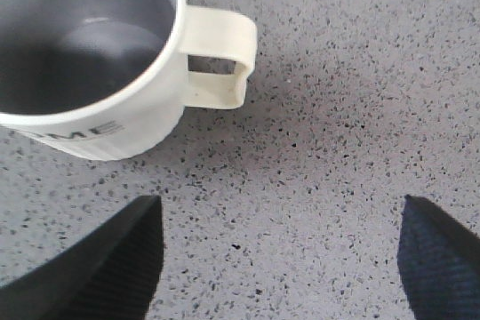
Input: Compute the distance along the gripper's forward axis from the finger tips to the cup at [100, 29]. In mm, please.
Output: 130 millimetres
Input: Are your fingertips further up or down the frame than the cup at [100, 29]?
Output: down
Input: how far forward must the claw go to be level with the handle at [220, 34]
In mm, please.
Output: 57 millimetres
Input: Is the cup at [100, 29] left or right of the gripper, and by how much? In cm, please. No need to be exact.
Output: left by 10 centimetres
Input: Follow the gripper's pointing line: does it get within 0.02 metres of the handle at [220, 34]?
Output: no
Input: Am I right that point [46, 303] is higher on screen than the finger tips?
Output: no
